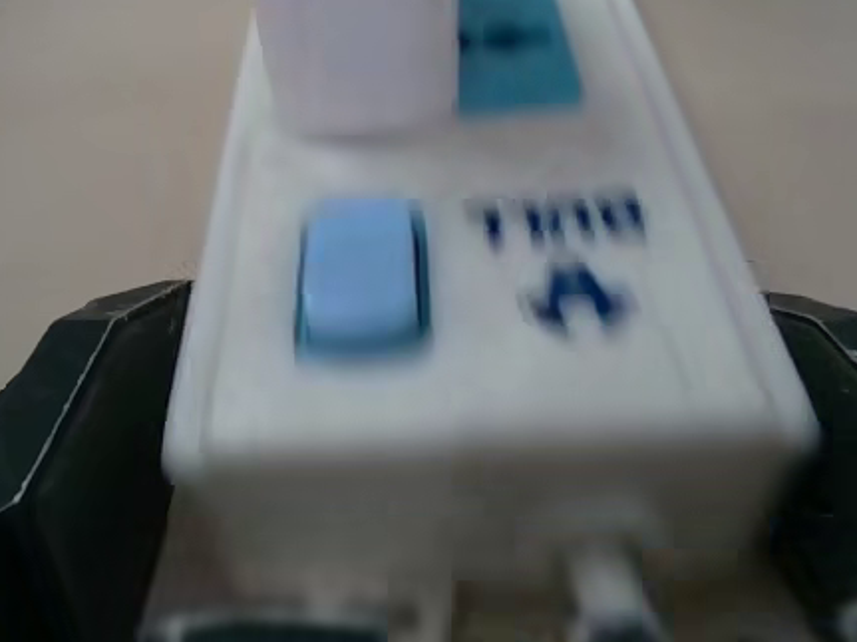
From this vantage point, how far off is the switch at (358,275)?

I'd say 76 millimetres.

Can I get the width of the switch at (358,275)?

It measures about 12 millimetres.

